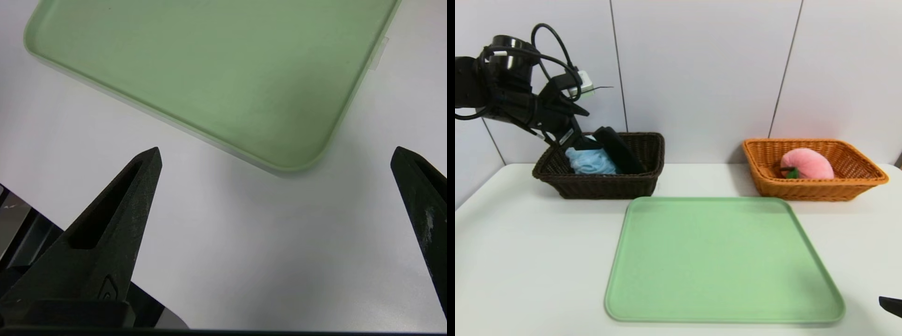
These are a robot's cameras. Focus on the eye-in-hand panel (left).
The Euclidean distance from the green tray located at (x=210, y=69) to pixel (x=278, y=141) measures 10.0cm.
The z-distance from the camera to the green tray located at (x=210, y=69) is 29.0cm.
Measured in 3D, the distance from pixel (x=396, y=92) to pixel (x=413, y=88) is 1.3cm.
Between pixel (x=67, y=150) and pixel (x=278, y=141), the one lying at greater depth is pixel (x=67, y=150).
Between pixel (x=94, y=47) and pixel (x=396, y=92), the object deeper in the scene is pixel (x=94, y=47).
From the viewpoint of this photo, pixel (x=413, y=88) is 22.4cm away.
In this image, the depth of pixel (x=270, y=296) is roughly 22.9cm.
Along the camera's viewing axis, pixel (x=419, y=117) is 21.8cm out.
